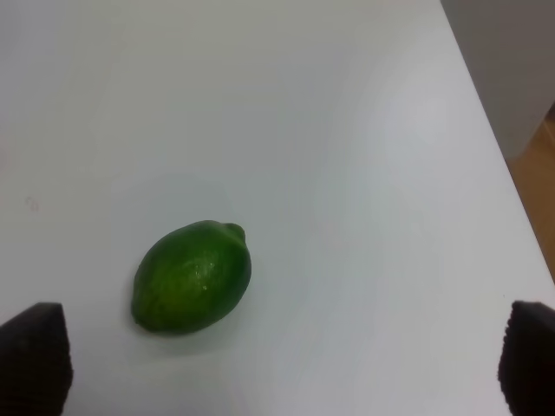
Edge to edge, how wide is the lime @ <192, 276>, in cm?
Around 7.7 cm, I'd say.

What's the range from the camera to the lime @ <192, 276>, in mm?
The depth is 335 mm.

